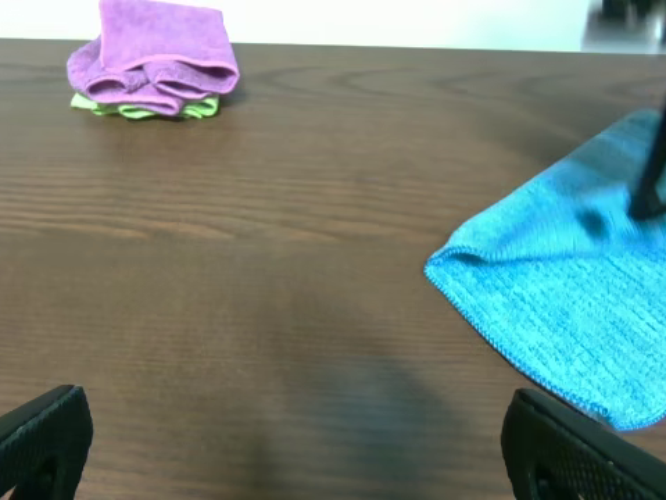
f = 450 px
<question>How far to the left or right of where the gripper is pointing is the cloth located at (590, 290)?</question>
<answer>194 millimeters to the right.</answer>
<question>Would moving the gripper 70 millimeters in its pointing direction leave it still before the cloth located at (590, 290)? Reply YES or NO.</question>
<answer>YES</answer>
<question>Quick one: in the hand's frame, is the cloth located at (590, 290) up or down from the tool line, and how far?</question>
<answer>80 millimeters down.</answer>
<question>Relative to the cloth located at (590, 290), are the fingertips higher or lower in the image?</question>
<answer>Lower.</answer>
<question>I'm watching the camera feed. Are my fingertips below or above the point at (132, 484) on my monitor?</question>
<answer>Above.</answer>
